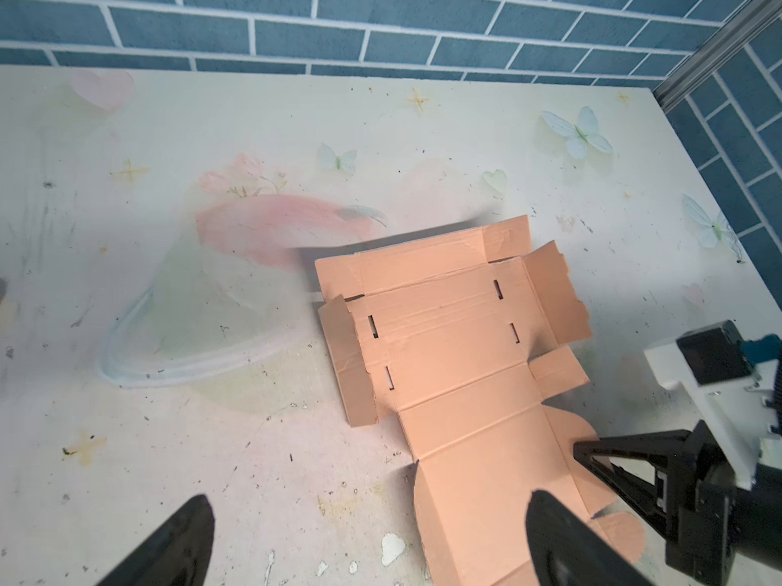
Sideways, where's the paper box located at <446, 337> compared to the fingertips (centimeters)? Round it. Looks like 8 centimetres right.
From the fingertips, how far forward (along the gripper axis) is the paper box located at <446, 337> (centimeters)? Round it. 22 centimetres or so.
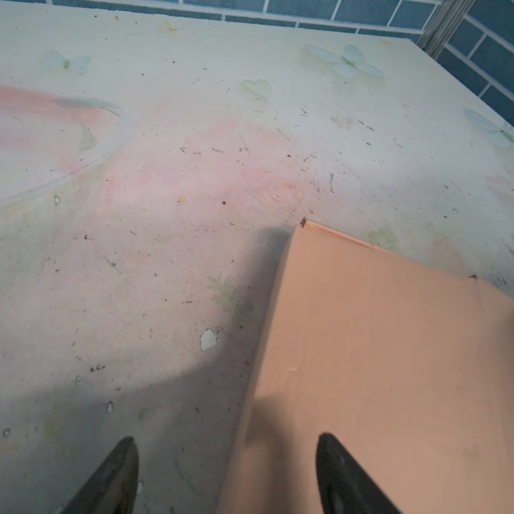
Sideways, where's the box located at <404, 378> compared to the fingertips (centimeters)? Round it. Looks like 8 centimetres right.
From the fingertips, how far forward (along the gripper axis) is the box located at <404, 378> (centimeters)? Round it. 4 centimetres or so.
